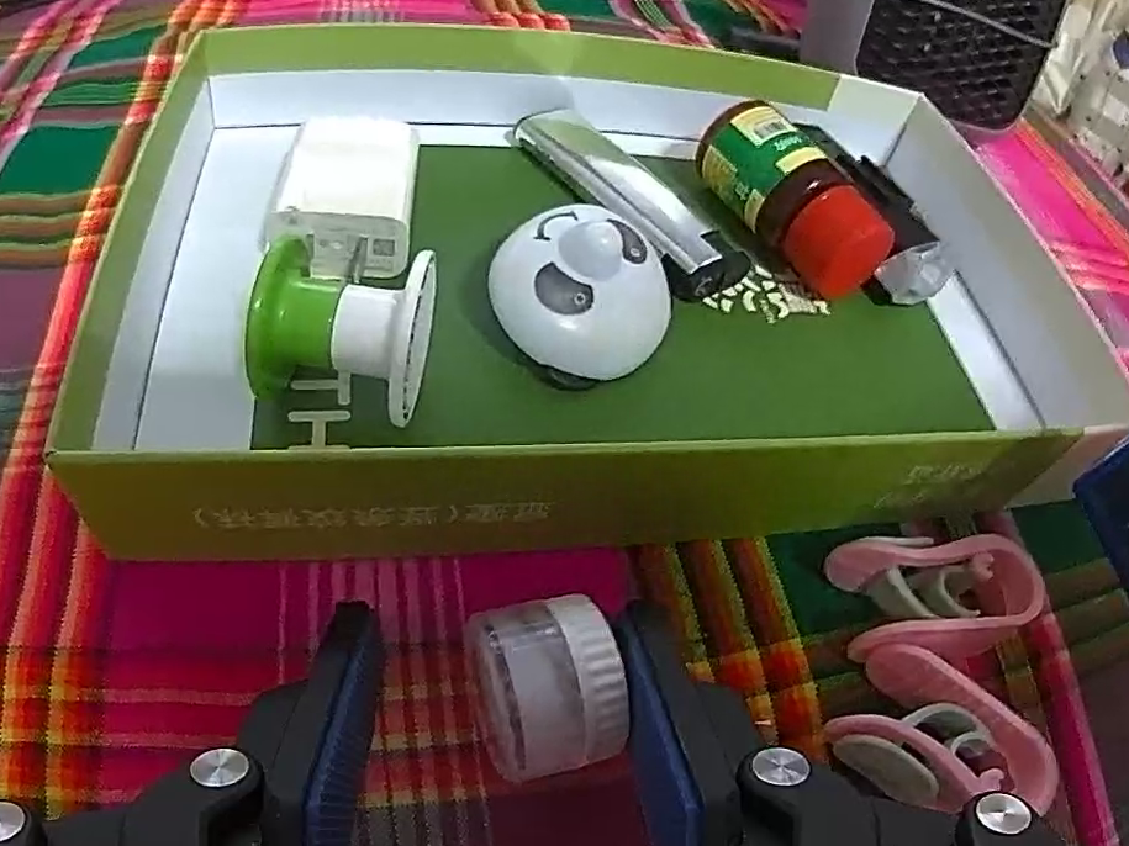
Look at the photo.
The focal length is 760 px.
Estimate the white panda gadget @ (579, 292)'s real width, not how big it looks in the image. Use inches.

Approximately 1.6 in

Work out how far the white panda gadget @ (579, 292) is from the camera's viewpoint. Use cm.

Approximately 15.6 cm

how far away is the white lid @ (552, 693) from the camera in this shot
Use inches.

Approximately 4.0 in

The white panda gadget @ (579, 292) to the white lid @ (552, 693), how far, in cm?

Approximately 8.5 cm

